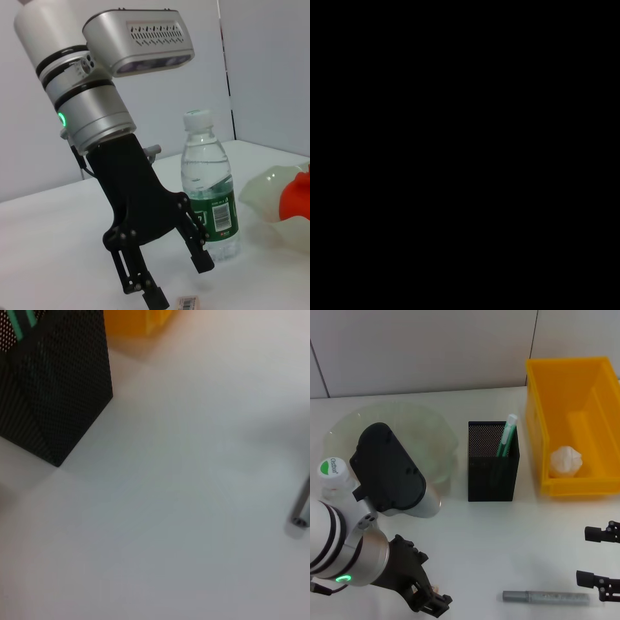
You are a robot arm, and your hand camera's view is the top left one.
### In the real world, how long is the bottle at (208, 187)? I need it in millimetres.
about 179 mm

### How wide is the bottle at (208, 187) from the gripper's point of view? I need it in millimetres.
about 58 mm

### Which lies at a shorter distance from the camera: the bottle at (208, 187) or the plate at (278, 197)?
the bottle

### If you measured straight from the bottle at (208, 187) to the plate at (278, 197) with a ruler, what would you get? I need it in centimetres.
about 15.6 cm

